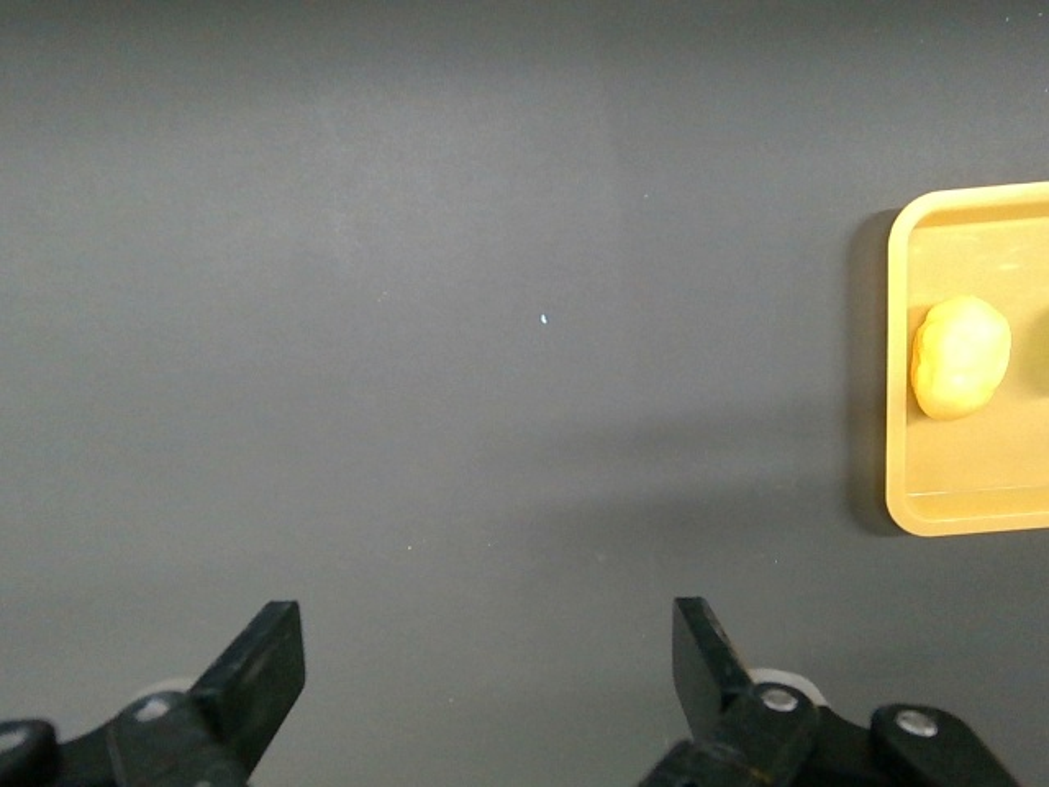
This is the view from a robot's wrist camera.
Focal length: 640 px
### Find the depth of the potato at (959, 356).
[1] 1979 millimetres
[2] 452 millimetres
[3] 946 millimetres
2

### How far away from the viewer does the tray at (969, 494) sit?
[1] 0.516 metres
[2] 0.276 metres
1

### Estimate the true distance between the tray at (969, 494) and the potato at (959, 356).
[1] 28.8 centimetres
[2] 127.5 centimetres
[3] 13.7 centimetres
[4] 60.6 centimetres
3

